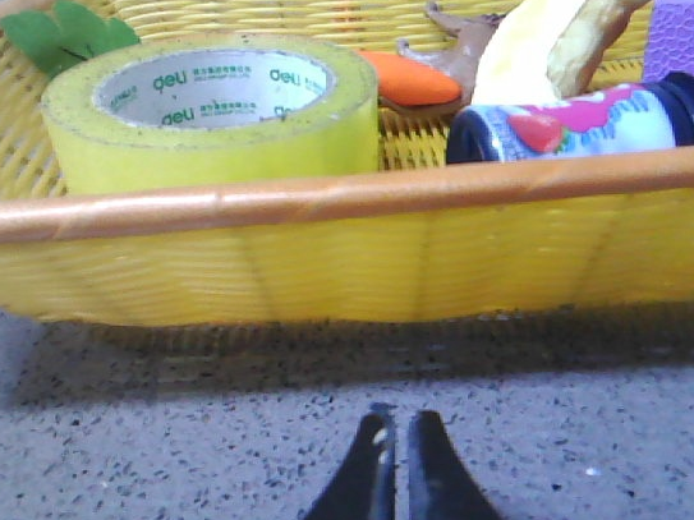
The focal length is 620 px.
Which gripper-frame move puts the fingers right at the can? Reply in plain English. Using the gripper's own axes, the move from the fingertips to the can is 0.061 metres right, 0.052 metres up and 0.108 metres forward.
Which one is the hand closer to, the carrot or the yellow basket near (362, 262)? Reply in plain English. Comparing the carrot with the yellow basket, the fingertips are nearer to the yellow basket.
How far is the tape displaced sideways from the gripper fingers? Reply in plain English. The side offset from the fingertips to the tape works out to 0.075 metres left.
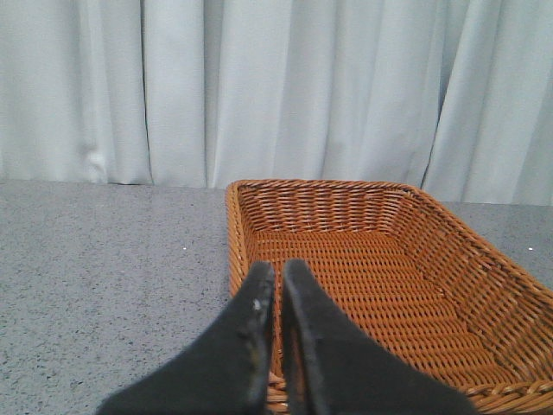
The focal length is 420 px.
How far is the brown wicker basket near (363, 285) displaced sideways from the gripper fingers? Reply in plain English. The side offset from the fingertips to the brown wicker basket near (363, 285) works out to 0.087 metres right.
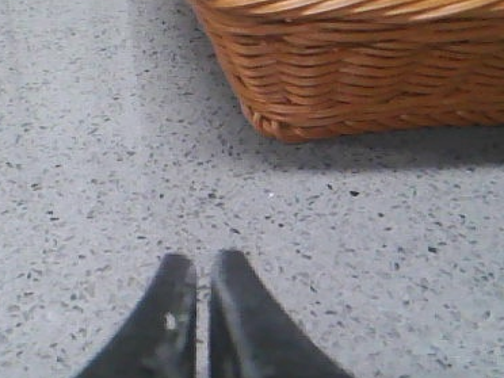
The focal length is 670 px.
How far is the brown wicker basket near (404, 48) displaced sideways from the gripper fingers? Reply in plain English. The side offset from the fingertips to the brown wicker basket near (404, 48) works out to 0.059 metres right.
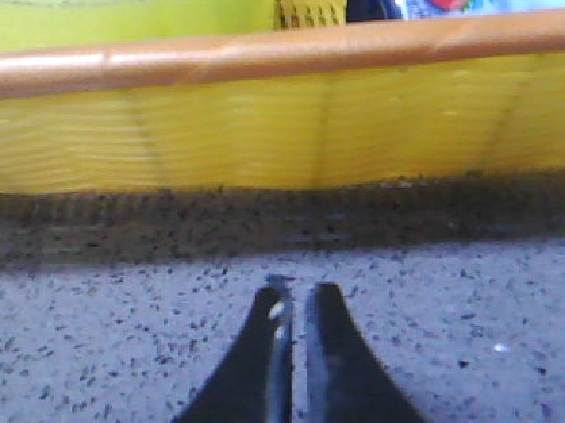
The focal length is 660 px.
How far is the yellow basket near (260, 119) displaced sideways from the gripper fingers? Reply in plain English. The side offset from the fingertips to the yellow basket works out to 0.007 metres left.
